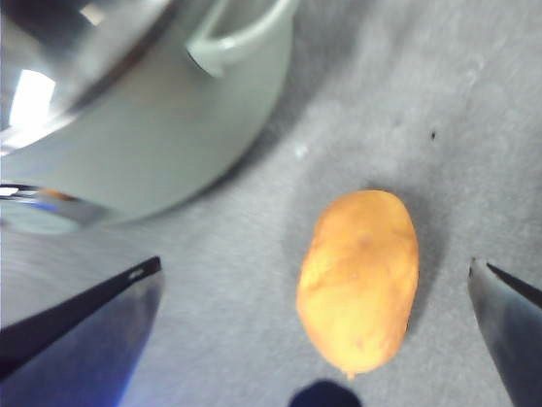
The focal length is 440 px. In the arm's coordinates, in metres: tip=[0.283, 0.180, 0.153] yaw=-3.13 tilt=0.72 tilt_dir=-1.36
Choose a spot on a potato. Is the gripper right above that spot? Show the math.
Potato: at (359, 280)
Spot straight below the gripper: (344, 291)
Offset right in the image ≈ 0.007 m
Offset up in the image ≈ 0.006 m
Image right, in the arm's axes = (cos(yaw), sin(yaw)) = (cos(-3.13), sin(-3.13)) = (-1.000, -0.012)
Image up, in the arm's axes = (-sin(yaw), cos(yaw)) = (0.012, -1.000)
Move = offset right × image right + offset up × image up = 0.007 × (-1.000, -0.012) + 0.006 × (0.012, -1.000) = (-0.007, -0.006) m
New position = tip + move = (0.283, 0.180) + (-0.007, -0.006) = (0.276, 0.174) m
Length of the move = √((-0.007)² + (-0.006)²) = 0.009 m
Lined up (within 0.02 m)? 0.009 < 0.02, so yes
